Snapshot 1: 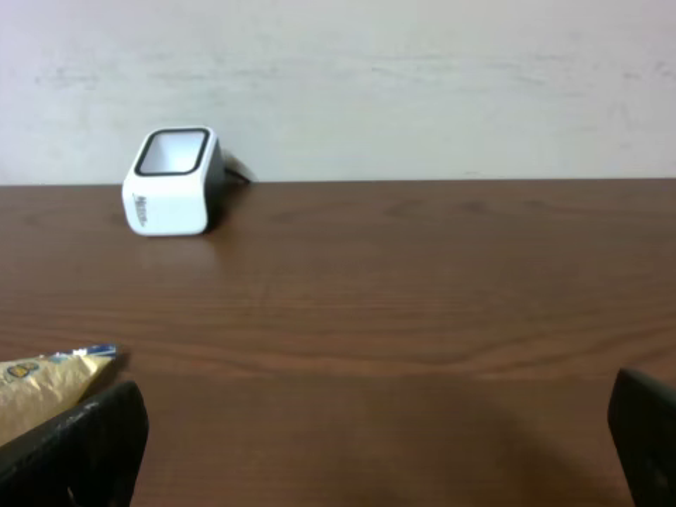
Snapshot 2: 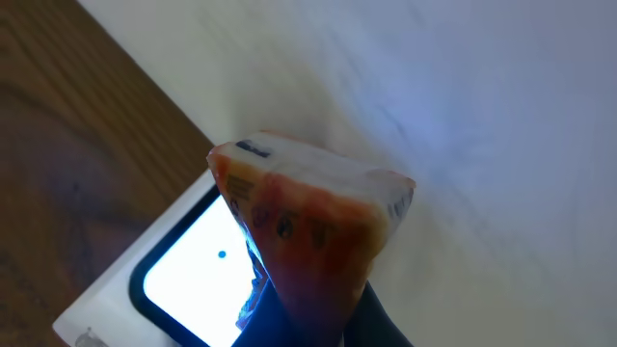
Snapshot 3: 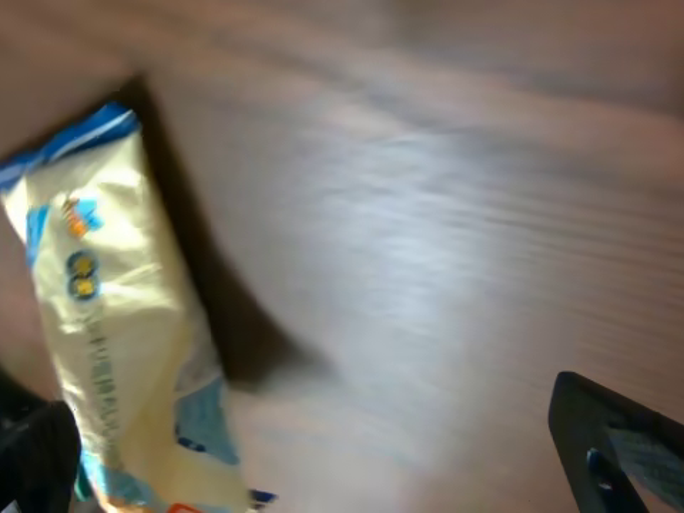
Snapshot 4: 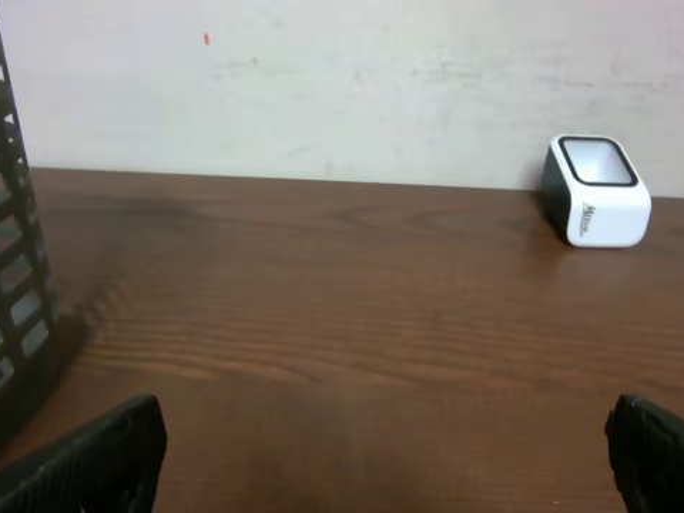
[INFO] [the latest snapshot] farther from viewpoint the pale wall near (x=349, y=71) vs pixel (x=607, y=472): The pale wall near (x=349, y=71)
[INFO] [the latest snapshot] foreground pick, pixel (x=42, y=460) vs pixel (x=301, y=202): Pixel (x=42, y=460)
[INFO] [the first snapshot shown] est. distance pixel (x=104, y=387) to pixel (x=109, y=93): 16.2 inches
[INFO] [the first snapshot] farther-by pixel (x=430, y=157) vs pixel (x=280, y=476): 12.8 inches
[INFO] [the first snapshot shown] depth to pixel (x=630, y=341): 12.6 inches
